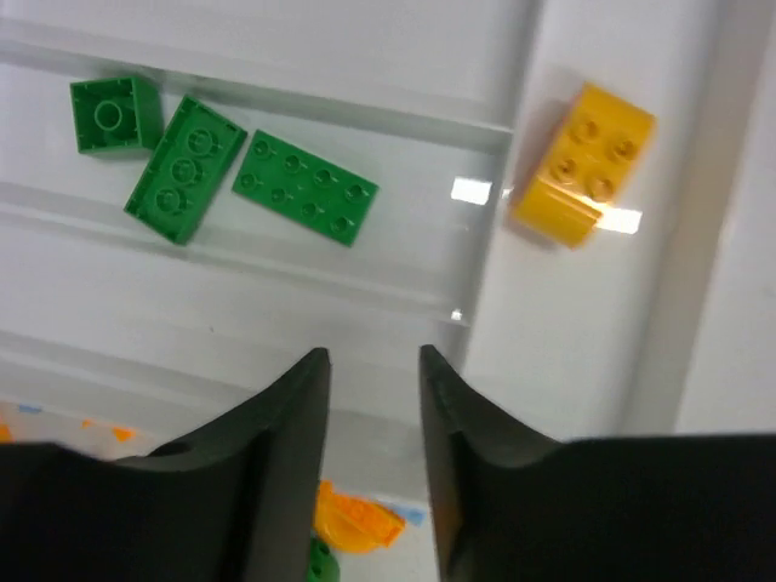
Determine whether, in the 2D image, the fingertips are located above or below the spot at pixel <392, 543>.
above

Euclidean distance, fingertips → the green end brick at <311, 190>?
around 0.10 meters

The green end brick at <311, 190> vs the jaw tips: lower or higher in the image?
higher

